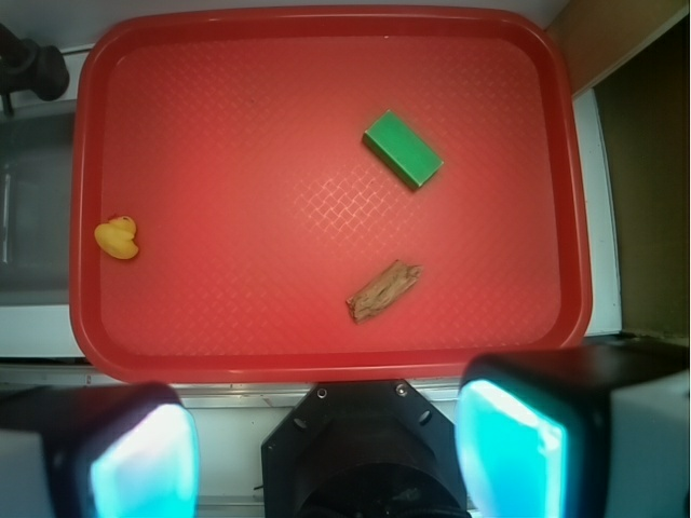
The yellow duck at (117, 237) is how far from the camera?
It's 25.7 cm away.

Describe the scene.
A red tray with a textured surface holds a green rectangular block, a small yellow rubber duck and a brown, wrinkled object. Parts of a black gripper with glowing blue-white areas are visible along the bottom of the view.

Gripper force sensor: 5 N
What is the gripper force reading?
The gripper force sensor reads 5 N.

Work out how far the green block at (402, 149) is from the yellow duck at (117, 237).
It's about 22.0 cm.

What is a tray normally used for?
Carrying or holding items.

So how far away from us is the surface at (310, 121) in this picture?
Depth: 27.7 cm.

